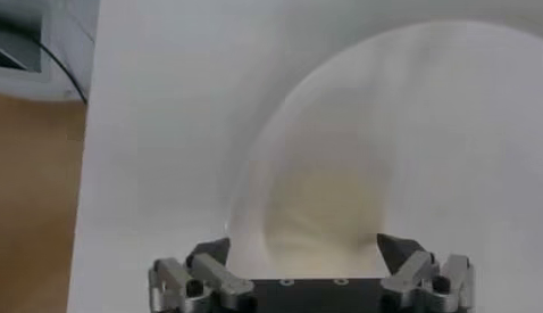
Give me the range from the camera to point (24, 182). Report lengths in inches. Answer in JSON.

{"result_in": 37.7}

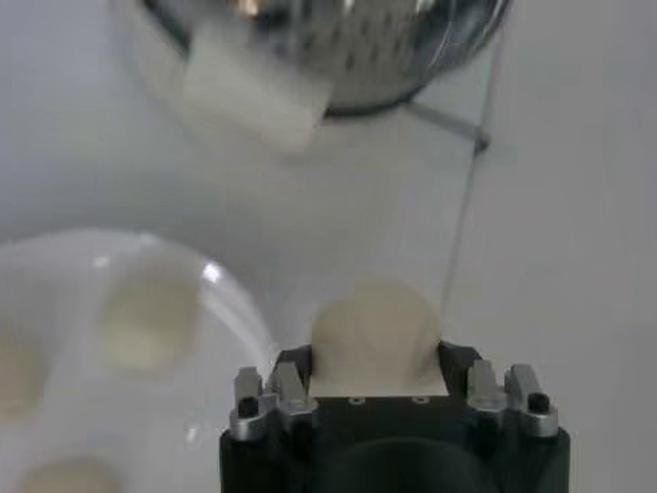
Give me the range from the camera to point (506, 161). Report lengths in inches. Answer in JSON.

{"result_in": 24.1}

